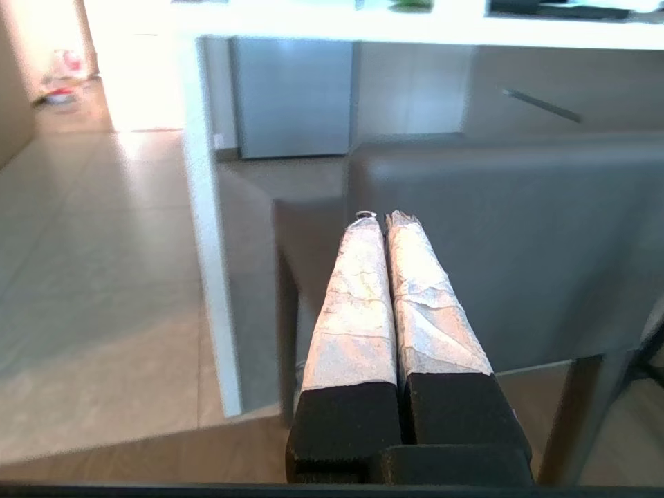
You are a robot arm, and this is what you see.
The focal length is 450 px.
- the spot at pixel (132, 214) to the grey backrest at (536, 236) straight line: 1.90 m
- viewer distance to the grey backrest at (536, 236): 0.41 m
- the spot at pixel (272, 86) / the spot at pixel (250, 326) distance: 1.45 m
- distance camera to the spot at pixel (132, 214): 1.98 m
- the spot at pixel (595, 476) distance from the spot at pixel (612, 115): 1.34 m
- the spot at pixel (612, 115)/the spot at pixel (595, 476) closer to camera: The spot at pixel (595, 476)
